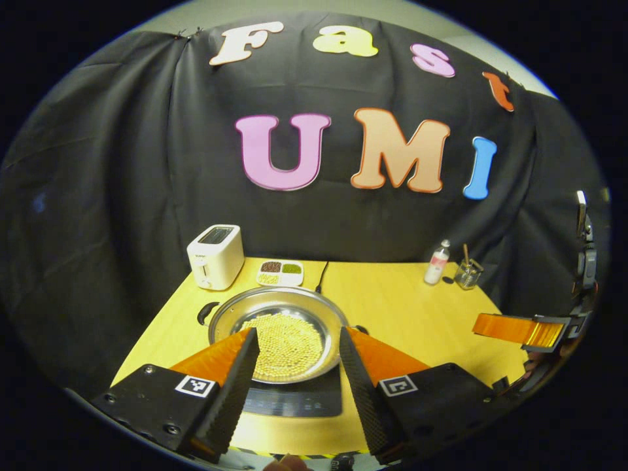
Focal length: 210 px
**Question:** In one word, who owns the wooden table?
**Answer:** Unknown

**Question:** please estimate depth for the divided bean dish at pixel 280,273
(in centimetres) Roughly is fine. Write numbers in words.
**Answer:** Sixty-nine centimetres

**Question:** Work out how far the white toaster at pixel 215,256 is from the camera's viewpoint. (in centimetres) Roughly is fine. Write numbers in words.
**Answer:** Fifty-three centimetres

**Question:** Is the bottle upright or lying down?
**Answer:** The bottle is standing upright.

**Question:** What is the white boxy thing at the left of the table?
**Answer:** It looks like a toaster.

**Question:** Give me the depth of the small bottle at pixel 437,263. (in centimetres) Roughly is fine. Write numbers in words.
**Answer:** Sixty-three centimetres

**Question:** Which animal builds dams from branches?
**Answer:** The beaver

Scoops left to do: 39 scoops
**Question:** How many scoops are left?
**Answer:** There are 39 scoops left.

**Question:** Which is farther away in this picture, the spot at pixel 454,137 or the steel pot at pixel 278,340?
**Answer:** The spot at pixel 454,137

